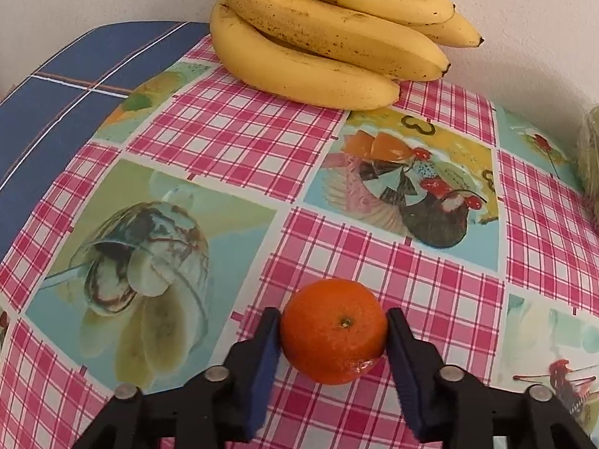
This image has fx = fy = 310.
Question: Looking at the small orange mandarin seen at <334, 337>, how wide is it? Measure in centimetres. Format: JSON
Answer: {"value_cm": 3.8}

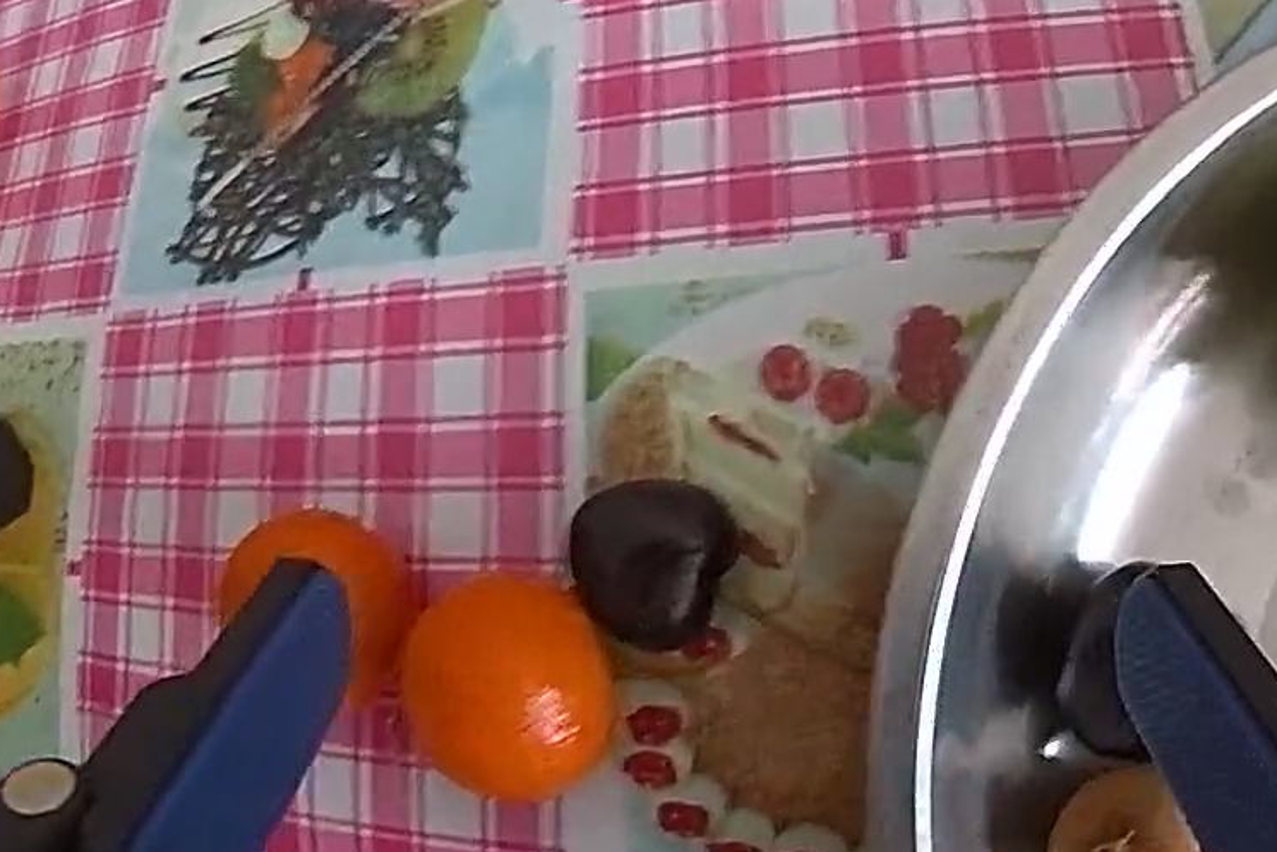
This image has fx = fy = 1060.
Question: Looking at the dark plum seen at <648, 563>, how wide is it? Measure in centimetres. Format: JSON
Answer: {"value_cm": 2.6}

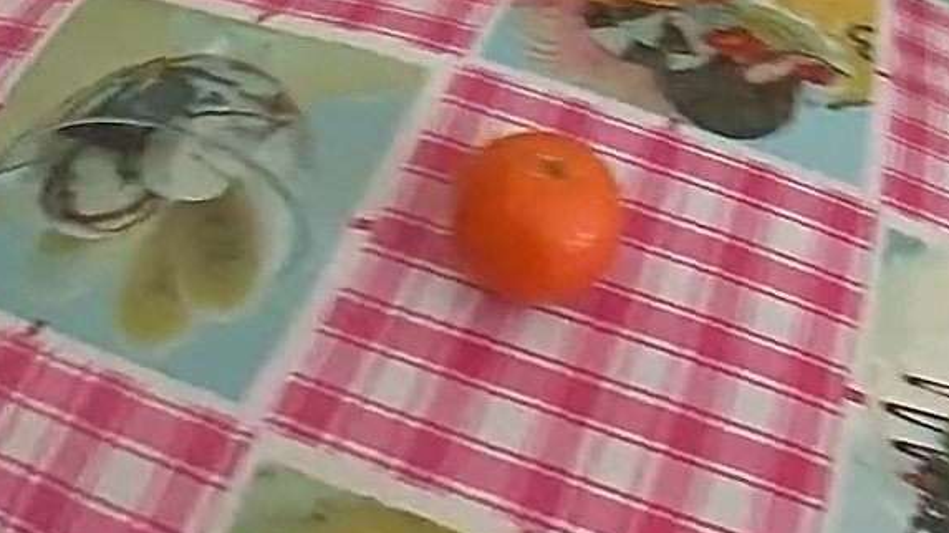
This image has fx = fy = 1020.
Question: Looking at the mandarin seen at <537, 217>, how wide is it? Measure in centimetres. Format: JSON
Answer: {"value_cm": 3.8}

